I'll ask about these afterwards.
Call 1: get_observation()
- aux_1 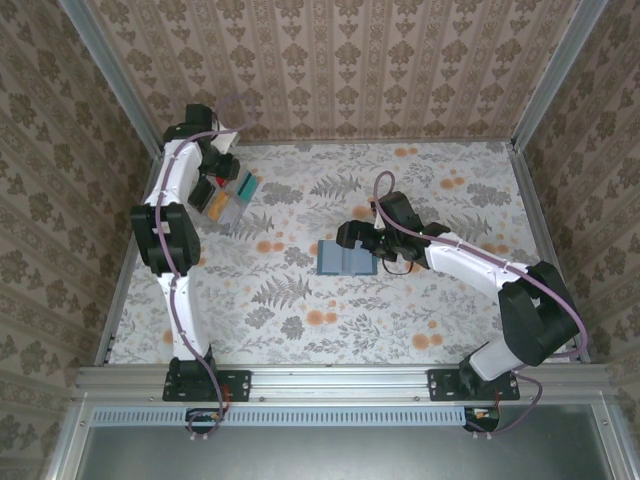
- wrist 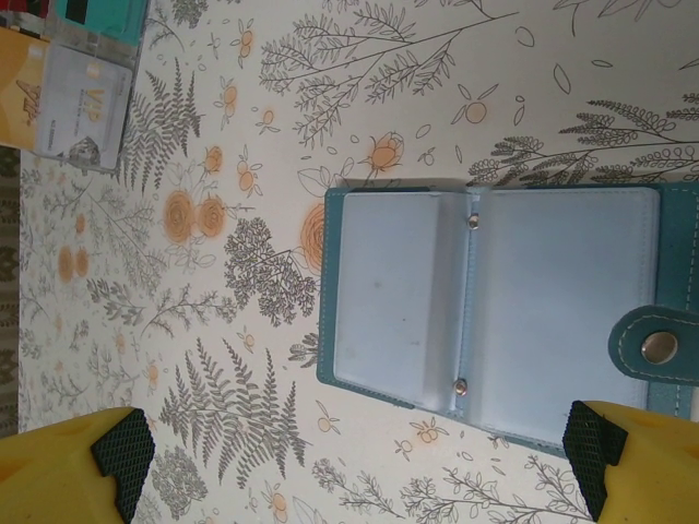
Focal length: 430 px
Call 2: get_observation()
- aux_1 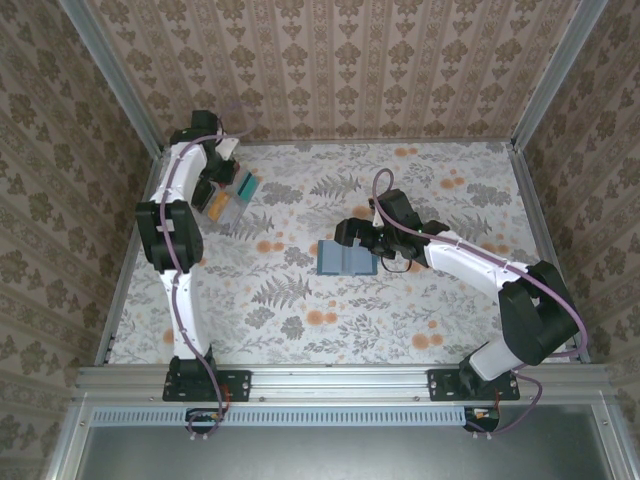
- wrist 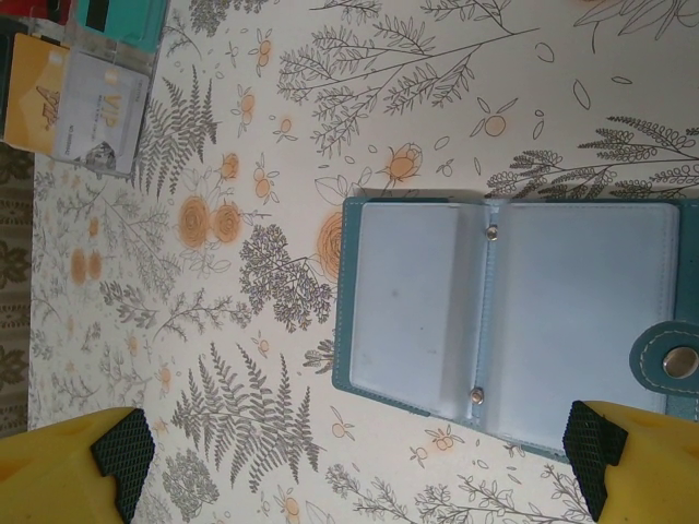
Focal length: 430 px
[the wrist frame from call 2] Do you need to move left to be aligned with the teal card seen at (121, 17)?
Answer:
yes
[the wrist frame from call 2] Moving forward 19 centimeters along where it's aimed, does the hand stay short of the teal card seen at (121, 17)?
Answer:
yes
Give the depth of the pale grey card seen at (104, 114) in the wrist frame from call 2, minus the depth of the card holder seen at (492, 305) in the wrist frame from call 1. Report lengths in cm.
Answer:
18.1
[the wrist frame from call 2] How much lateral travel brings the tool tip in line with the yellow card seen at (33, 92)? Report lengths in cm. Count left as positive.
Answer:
+25.2
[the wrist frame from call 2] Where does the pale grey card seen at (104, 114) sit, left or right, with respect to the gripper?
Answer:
left
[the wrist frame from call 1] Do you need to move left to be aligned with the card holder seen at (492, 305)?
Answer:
no
